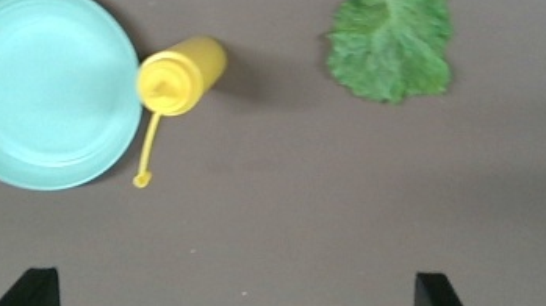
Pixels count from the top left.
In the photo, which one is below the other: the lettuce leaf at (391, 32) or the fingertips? the fingertips
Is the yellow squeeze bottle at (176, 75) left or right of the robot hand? left
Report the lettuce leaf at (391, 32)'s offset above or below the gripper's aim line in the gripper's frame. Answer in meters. up 0.047
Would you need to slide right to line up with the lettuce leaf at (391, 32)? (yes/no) yes
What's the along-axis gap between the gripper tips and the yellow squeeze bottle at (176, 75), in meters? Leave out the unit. 0.265
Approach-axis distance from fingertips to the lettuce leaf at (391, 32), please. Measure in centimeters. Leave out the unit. 38.3
